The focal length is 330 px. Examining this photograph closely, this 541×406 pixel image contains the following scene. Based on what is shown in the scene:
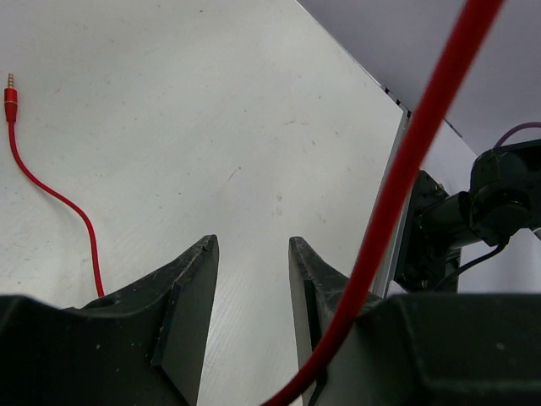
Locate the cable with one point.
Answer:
(406, 169)

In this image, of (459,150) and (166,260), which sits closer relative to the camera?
(166,260)

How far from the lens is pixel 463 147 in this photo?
2.035 feet

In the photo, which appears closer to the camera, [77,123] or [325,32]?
[77,123]

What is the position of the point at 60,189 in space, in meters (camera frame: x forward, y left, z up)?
(0.221, 0.137, 0.012)

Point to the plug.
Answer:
(10, 89)

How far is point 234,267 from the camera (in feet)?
0.88

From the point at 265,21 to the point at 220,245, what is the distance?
12.78 inches

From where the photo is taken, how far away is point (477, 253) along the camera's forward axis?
496 mm

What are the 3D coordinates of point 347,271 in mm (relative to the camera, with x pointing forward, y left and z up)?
(333, -83, -66)

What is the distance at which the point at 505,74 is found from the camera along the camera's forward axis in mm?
533

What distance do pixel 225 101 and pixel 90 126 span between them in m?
0.14

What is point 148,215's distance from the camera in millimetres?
247

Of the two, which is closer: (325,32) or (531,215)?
(531,215)

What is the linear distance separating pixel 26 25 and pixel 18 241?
0.17 m

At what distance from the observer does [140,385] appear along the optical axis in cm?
6.7

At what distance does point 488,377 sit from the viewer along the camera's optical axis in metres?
0.03

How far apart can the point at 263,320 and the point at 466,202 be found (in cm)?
27.8

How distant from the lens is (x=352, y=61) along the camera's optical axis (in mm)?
522
